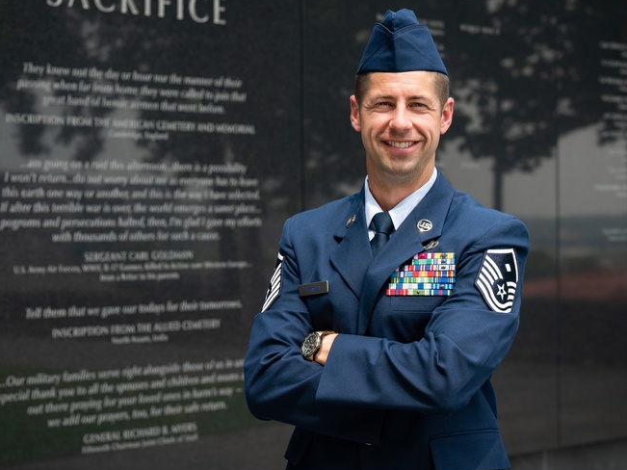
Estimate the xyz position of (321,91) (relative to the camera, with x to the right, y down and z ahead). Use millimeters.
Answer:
(37, -697, 5079)

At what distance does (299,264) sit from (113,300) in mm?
2190

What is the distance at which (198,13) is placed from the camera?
4.66m

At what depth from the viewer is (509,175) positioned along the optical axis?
5786 mm

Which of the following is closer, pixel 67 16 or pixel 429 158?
pixel 429 158

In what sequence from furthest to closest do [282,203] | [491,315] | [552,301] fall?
[552,301] > [282,203] > [491,315]

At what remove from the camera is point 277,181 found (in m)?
4.91

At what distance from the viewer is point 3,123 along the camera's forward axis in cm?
409

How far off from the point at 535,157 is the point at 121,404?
9.19 ft

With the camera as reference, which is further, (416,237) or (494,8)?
(494,8)

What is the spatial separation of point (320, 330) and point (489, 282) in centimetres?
39

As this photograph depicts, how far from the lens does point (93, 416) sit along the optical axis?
4341 mm

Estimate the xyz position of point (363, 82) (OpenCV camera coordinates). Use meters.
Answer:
(0.11, -0.33, 2.24)

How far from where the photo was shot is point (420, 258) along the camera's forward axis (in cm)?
223

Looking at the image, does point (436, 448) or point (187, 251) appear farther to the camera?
point (187, 251)

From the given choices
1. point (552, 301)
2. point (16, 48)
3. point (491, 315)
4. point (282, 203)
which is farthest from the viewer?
point (552, 301)

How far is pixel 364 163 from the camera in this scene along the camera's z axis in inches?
207

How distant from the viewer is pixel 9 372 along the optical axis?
4.11 meters

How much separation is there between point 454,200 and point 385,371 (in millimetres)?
447

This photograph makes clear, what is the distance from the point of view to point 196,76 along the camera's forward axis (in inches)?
182

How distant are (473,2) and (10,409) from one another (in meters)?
3.24

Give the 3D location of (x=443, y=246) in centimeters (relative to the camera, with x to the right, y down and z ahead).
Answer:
(27, 2, 223)

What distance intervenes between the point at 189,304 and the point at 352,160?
1.15 meters
